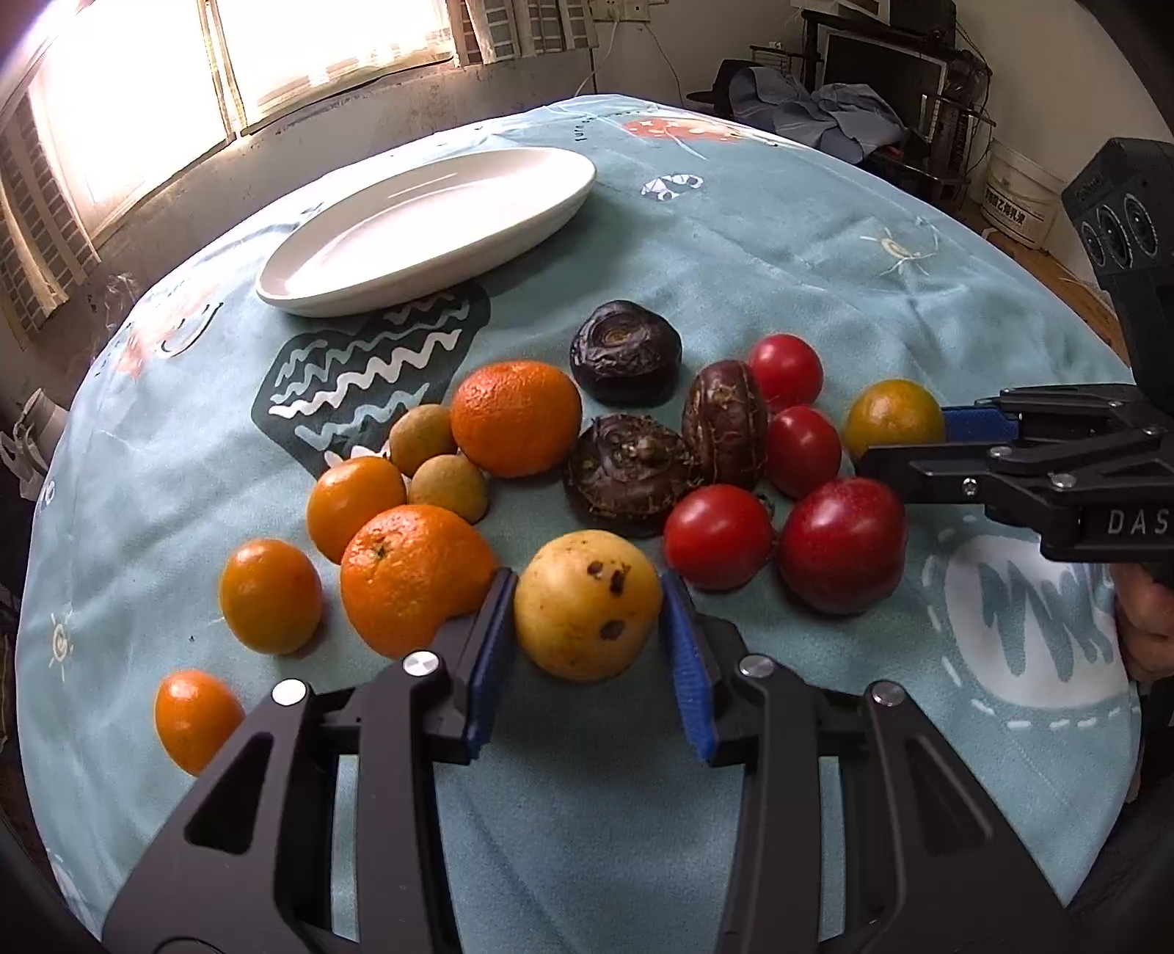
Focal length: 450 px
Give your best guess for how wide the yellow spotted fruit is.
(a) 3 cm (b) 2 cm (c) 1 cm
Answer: a
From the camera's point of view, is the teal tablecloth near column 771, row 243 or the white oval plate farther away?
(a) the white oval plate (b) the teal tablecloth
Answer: a
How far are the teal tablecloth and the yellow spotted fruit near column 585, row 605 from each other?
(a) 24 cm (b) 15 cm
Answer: a
